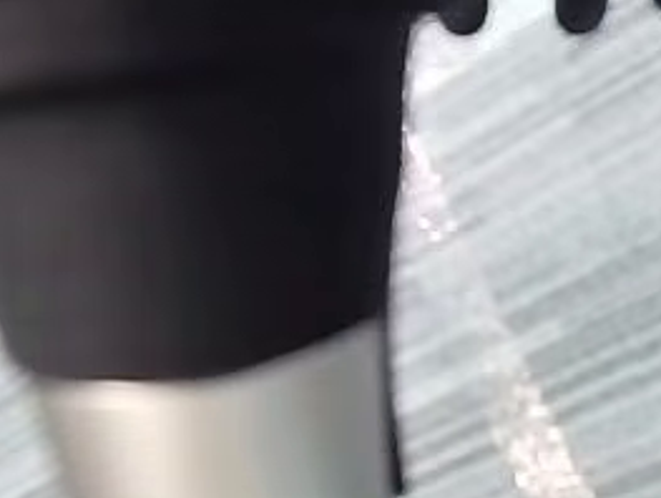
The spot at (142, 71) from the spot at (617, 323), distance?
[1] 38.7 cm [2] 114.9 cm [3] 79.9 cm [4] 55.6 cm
[4] 55.6 cm

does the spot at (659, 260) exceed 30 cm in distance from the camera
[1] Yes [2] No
[1] Yes

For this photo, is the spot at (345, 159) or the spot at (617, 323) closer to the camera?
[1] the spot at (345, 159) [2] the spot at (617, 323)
[1] the spot at (345, 159)

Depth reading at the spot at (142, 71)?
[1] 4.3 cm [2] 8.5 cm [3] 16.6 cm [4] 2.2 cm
[1] 4.3 cm

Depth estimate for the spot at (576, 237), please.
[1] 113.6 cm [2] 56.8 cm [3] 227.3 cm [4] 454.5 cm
[2] 56.8 cm

